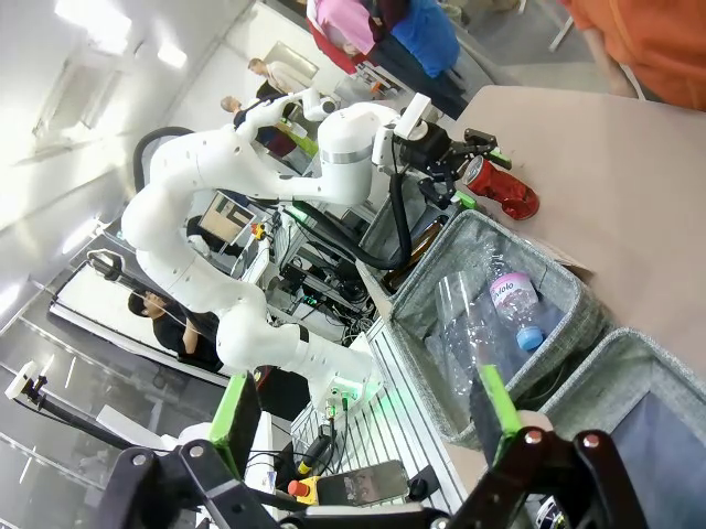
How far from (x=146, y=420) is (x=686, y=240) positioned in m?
3.603

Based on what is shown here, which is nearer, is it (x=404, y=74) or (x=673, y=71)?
(x=673, y=71)

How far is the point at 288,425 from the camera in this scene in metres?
1.359

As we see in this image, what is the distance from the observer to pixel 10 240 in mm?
2246

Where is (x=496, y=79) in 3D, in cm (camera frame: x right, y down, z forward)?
(91.4, -124.0, 226.0)

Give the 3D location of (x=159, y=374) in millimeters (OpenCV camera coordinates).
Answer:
(-1776, 923, 3274)

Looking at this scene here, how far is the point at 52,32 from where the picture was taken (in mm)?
1498

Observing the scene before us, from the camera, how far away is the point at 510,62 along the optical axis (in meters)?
2.777

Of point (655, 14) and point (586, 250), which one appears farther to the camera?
point (586, 250)

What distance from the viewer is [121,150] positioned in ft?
11.940

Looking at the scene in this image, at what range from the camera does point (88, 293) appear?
10.513 ft

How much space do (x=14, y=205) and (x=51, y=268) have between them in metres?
1.290

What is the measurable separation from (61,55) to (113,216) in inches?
116.38

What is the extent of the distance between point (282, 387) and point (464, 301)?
68.93 inches

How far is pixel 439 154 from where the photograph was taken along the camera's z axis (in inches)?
24.64

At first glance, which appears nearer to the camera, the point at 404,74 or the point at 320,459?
the point at 320,459

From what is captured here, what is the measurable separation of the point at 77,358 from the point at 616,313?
12.107 feet

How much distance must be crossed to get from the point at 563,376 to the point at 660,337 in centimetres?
11.8

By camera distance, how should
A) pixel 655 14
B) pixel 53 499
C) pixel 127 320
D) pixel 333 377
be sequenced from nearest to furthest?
1. pixel 655 14
2. pixel 333 377
3. pixel 53 499
4. pixel 127 320

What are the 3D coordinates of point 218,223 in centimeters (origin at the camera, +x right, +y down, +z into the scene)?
(-110.6, -40.5, 312.7)

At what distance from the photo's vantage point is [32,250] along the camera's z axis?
2.670 meters

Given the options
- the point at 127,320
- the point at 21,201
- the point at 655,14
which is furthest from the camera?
the point at 127,320

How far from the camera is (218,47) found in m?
4.692
